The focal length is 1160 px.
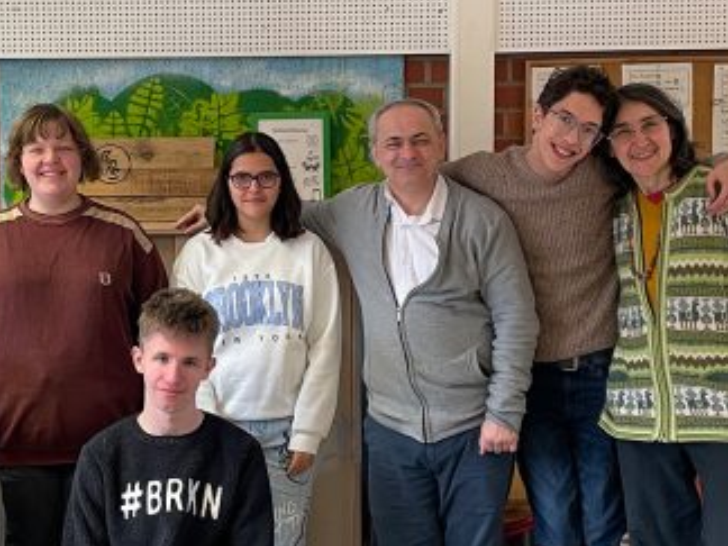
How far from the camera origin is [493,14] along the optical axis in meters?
3.53

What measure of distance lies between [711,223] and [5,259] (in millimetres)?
1667

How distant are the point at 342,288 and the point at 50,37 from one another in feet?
3.91

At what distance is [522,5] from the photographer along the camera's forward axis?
3.56 meters

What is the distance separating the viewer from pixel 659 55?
11.9 ft

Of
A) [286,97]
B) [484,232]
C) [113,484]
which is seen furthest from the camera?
[286,97]

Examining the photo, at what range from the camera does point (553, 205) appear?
2.93 meters

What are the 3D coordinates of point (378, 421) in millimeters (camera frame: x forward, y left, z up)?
(2958, -33, -375)

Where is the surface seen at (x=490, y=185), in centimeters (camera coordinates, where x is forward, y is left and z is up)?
(302, -32, 23)

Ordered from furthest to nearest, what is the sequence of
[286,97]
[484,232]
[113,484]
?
[286,97], [484,232], [113,484]

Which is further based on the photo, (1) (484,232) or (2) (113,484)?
(1) (484,232)

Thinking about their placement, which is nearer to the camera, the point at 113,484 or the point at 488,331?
the point at 113,484

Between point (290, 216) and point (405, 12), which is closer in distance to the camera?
point (290, 216)

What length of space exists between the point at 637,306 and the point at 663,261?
0.41 ft

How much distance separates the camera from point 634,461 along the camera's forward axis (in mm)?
2799

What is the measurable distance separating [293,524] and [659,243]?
3.69 feet

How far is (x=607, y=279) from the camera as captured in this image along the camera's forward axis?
9.65ft

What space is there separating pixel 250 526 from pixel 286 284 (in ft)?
2.25

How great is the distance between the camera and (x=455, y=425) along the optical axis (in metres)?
2.86

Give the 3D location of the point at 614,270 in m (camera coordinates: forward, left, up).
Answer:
(2.94, -0.61, 0.01)

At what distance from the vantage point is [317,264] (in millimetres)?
2953

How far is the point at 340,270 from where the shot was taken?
316cm

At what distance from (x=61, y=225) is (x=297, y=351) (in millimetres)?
669
